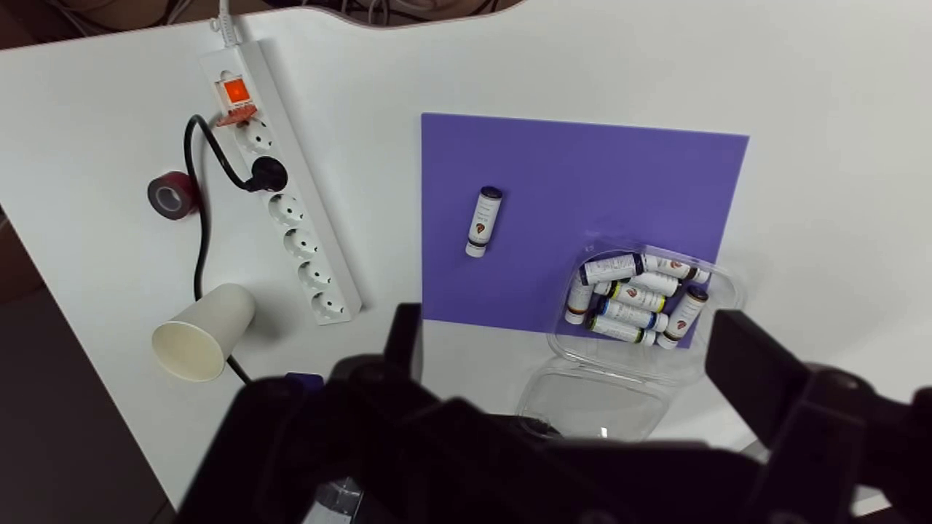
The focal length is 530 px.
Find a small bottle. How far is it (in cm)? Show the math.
Location: (484, 223)
Opposite edges: (474, 257), (493, 187)
Apparent size = √((493 - 474)² + (257 - 187)²) = 73 px
Actual size ≈ 8.3 cm
Depth = focal length · actual size / apparent size = 530 · 8.3 / 73 = 60.3 cm
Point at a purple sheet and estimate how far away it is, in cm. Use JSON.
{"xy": [525, 167], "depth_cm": 56.4}
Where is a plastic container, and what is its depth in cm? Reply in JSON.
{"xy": [735, 287], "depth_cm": 59.7}
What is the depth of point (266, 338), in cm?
72.9
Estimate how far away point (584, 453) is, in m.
0.095
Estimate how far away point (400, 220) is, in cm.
61.6
